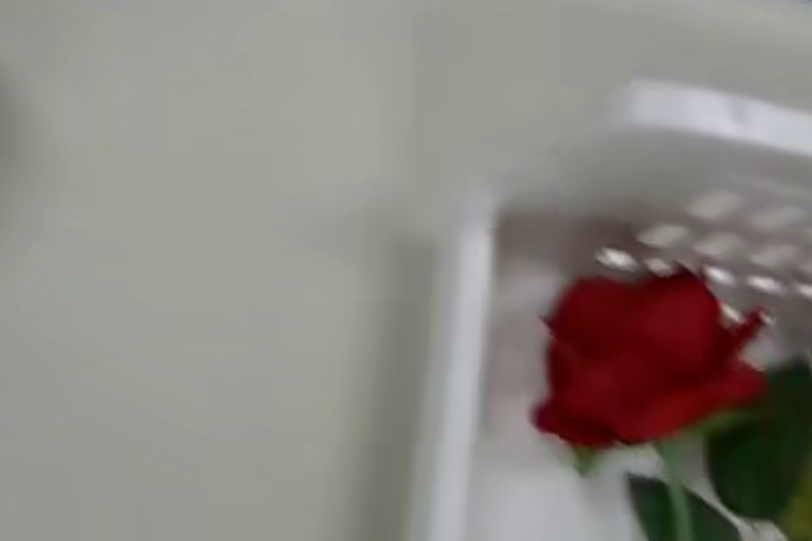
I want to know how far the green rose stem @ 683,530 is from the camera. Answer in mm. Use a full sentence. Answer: The distance between the lens and the green rose stem @ 683,530 is 343 mm.
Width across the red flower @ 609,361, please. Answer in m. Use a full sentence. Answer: Width-wise, the red flower @ 609,361 comes in at 0.070 m.
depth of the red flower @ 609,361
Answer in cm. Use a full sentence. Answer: From where the picture was taken, the red flower @ 609,361 is about 32.0 cm away.
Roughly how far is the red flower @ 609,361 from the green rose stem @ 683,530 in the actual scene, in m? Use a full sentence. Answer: The distance from the red flower @ 609,361 to the green rose stem @ 683,530 is 0.080 m.
